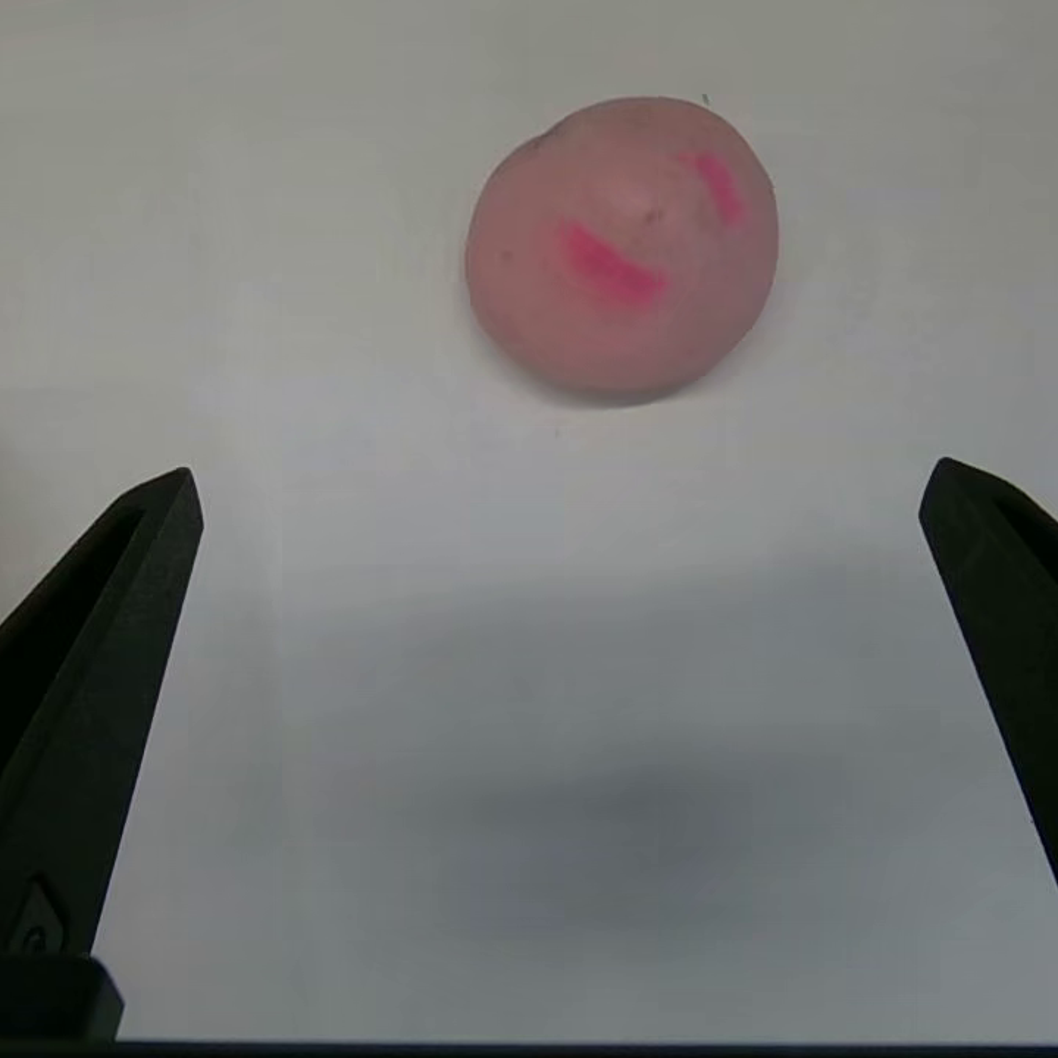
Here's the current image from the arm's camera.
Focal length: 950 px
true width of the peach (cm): 7
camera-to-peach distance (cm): 19
